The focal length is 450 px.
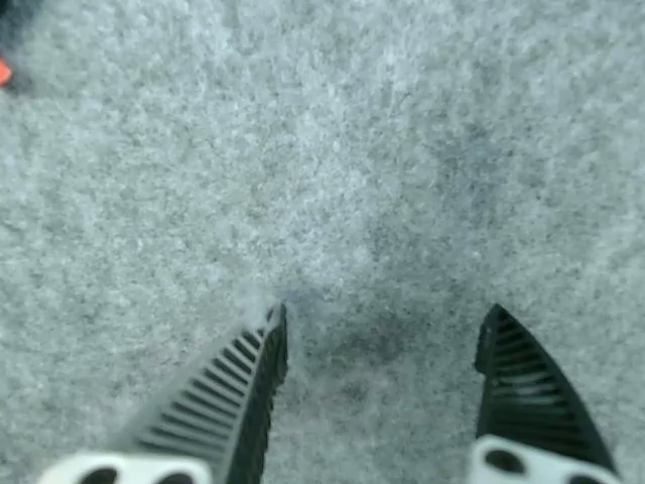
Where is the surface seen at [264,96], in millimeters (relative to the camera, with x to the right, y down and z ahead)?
(-14, -38, 117)

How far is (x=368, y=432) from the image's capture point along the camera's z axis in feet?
0.511

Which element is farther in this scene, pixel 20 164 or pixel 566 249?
pixel 566 249

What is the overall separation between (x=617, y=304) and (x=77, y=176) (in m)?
0.166

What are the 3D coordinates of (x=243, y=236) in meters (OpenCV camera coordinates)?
(-0.022, -0.002, 0.128)

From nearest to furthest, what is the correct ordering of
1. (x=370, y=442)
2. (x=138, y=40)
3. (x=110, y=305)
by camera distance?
(x=138, y=40)
(x=110, y=305)
(x=370, y=442)

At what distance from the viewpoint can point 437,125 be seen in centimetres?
12.4

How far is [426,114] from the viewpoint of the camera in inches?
4.81

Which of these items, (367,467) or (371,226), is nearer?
(371,226)

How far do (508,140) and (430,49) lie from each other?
1.31 inches

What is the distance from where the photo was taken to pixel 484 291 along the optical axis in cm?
14.2

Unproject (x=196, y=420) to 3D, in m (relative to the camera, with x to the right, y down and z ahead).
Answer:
(-0.023, 0.032, 0.082)

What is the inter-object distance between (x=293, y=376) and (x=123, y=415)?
5.4 cm

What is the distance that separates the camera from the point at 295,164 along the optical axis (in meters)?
0.123

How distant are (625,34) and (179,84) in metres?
0.117

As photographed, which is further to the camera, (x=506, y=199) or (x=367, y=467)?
(x=367, y=467)

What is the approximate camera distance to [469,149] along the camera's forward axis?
127 millimetres

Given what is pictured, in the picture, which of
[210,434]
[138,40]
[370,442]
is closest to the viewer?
[210,434]

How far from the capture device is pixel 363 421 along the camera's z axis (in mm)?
154

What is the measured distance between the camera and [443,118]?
0.123 metres

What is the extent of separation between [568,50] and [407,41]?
0.143 ft

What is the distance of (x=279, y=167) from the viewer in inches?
4.84
